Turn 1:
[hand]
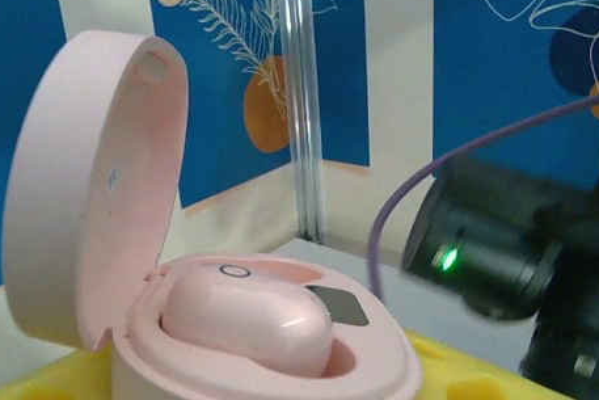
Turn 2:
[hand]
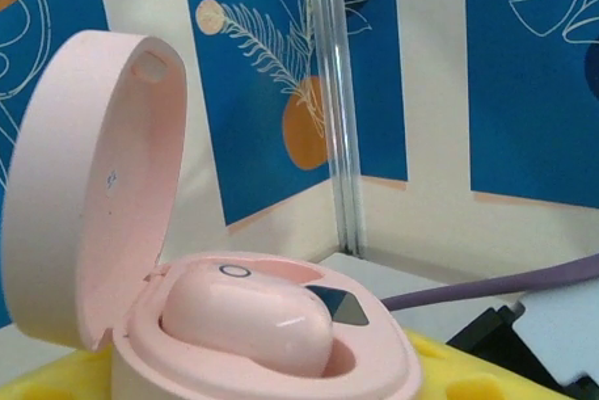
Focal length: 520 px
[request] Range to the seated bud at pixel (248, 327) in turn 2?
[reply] 0.059 meters.
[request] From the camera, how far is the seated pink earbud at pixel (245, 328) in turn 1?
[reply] 0.060 meters.
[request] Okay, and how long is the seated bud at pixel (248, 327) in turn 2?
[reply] 0.020 meters.
